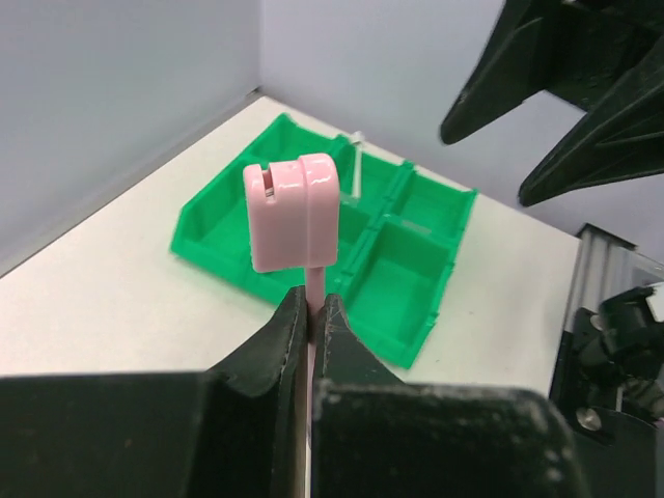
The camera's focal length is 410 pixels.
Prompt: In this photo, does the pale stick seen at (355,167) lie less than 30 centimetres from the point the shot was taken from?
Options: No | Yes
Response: No

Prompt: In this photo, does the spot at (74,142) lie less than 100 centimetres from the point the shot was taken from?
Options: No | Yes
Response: Yes

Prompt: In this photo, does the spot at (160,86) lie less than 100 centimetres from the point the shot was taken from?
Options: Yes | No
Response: Yes

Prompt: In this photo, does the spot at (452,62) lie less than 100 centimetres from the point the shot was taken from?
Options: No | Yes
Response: Yes

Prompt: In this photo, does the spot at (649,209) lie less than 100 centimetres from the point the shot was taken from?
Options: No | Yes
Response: Yes

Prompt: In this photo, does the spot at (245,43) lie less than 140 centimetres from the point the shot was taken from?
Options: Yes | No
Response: Yes

